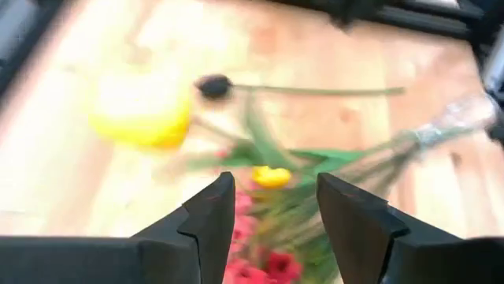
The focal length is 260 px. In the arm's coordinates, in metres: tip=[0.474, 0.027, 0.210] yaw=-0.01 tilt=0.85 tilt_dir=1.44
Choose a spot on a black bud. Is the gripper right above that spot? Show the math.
Black bud: pixel (214, 85)
Going straight down, the gripper lands at: (241, 246)
Error right in the picture ≈ -0.043 m
Error up in the picture ≈ 0.196 m
Picture right, in the arm's axes = (cos(yaw), sin(yaw)) = (cos(-0.01), sin(-0.01)) = (1.000, -0.010)
Picture up, in the arm's axes = (-sin(yaw), cos(yaw)) = (0.010, 1.000)
Move = error right · picture right + error up · picture up = -0.043 · (1.000, -0.010) + 0.196 · (0.010, 1.000) = (-0.041, 0.196) m
Goal = tip + move = (0.474, 0.027) + (-0.041, 0.196) = (0.433, 0.223) m
Length of the move = √((-0.041)² + 0.196²) = 0.200 m
Lined up (within 0.02 m)? 0.200 ≥ 0.02, so no
